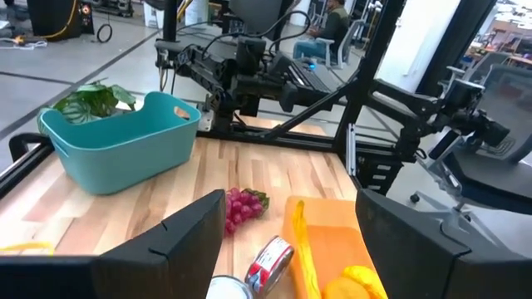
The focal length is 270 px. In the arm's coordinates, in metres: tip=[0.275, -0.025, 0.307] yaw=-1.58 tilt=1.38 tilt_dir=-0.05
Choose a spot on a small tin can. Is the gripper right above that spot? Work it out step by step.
Small tin can: at (270, 264)
Going straight down, the gripper lands: below the image
Error right in the image ≈ 0.040 m
Error up in the image ≈ 0.155 m
Image right, in the arm's axes = (cos(yaw), sin(yaw)) = (cos(-1.58), sin(-1.58)) = (-0.009, -1.000)
Image up, in the arm's axes = (-sin(yaw), cos(yaw)) = (1.000, -0.009)
Move = error right × image right + error up × image up = 0.040 × (-0.009, -1.000) + 0.155 × (1.000, -0.009) = (0.155, -0.041) m
New position = tip + move = (0.275, -0.025) + (0.155, -0.041) = (0.430, -0.066) m
Length of the move = √(0.155² + (-0.041)²) = 0.160 m
Lined up (within 0.02 m)? 0.160 ≥ 0.02, so no
